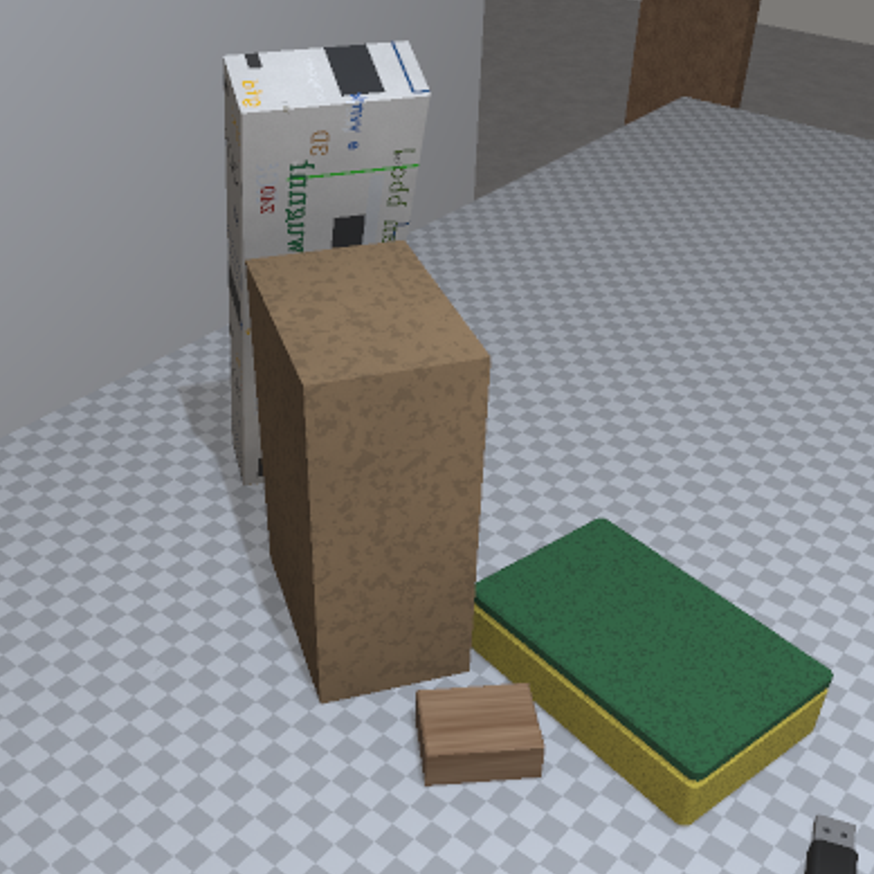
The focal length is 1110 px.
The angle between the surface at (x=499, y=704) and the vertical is 90°.
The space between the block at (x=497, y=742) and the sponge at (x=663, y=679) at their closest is 0.005 meters.
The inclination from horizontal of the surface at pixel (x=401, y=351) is 0°.
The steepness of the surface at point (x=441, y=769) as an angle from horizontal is 90°.
